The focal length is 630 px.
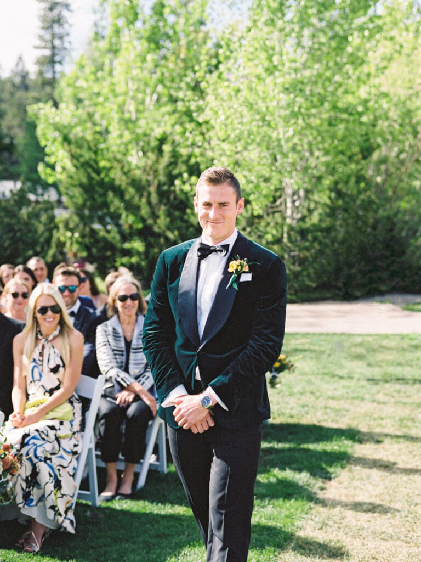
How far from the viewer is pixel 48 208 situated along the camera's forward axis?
22.7m

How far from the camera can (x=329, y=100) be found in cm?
1767

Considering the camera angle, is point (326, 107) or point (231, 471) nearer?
point (231, 471)

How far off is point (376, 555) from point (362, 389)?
508cm

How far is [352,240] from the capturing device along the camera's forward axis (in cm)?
2003

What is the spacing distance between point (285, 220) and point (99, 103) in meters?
10.3

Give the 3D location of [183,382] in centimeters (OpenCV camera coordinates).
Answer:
(-13, 48, 295)

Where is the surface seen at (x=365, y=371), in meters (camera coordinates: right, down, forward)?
(2.54, 1.49, 10.24)

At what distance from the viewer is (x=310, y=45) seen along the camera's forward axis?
17.5m

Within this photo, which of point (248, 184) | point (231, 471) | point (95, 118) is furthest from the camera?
point (95, 118)

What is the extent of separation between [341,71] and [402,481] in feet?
48.2

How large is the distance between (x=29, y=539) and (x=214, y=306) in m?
2.45

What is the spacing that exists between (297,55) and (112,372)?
46.7ft

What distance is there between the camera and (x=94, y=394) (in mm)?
4957

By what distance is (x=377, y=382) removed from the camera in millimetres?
9438

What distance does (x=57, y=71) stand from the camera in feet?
205

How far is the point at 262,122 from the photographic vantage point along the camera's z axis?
1684cm

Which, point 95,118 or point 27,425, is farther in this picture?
point 95,118

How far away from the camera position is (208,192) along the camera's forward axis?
2.85 m

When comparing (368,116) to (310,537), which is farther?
(368,116)

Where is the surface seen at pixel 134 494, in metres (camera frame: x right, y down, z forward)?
(-0.64, 1.80, 5.28)

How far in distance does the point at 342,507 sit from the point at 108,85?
22.7 meters

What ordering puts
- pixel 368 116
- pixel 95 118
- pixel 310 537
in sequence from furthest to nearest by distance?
pixel 95 118 → pixel 368 116 → pixel 310 537
